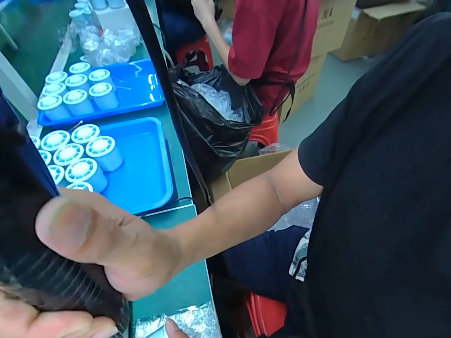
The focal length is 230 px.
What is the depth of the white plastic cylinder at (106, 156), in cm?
50.2
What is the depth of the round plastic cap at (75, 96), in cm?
59.5
